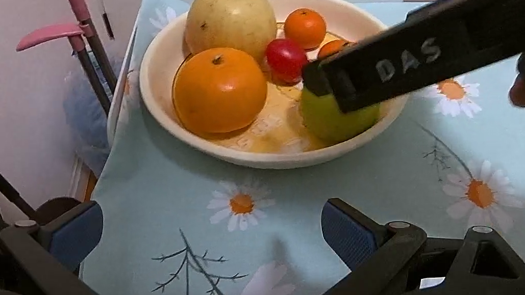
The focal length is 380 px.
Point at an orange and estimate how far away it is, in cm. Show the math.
Location: (221, 88)
Edges: (173, 102), (265, 79)
Size in pixels = √((265 - 173)² + (102 - 79)²) = 95 px
Real size ≈ 6.3 cm
Depth = focal length × real size / size in pixels = 380 × 6.3 / 95 = 25.2 cm
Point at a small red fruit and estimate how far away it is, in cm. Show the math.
Location: (286, 58)
Edges: (277, 79), (292, 40)
Size in pixels = √((292 - 277)² + (79 - 40)²) = 42 px
Real size ≈ 3.2 cm
Depth = focal length × real size / size in pixels = 380 × 3.2 / 42 = 29.0 cm
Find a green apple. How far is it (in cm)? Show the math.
Location: (323, 118)
Edges: (301, 112), (369, 127)
Size in pixels = √((369 - 301)² + (127 - 112)²) = 70 px
Real size ≈ 4.4 cm
Depth = focal length × real size / size in pixels = 380 × 4.4 / 70 = 23.9 cm
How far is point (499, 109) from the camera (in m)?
0.26
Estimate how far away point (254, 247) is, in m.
0.21
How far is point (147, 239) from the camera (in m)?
0.22
